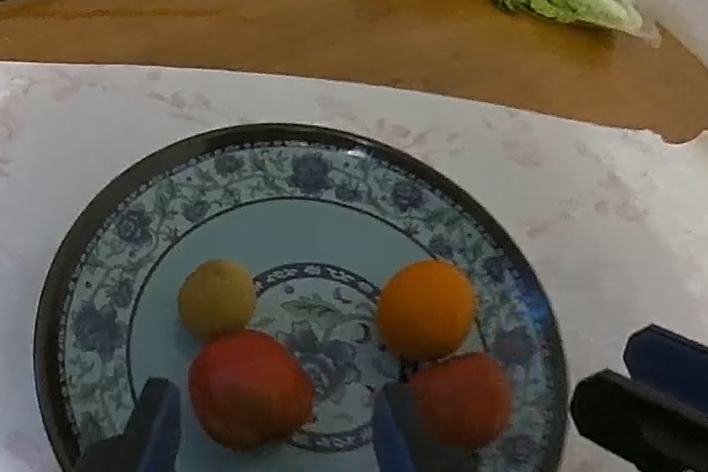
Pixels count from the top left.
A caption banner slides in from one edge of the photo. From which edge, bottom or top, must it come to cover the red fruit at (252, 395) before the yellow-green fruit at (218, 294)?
bottom
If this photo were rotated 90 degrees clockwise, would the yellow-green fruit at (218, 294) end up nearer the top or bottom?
top
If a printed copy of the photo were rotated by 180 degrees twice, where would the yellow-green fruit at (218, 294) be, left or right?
left
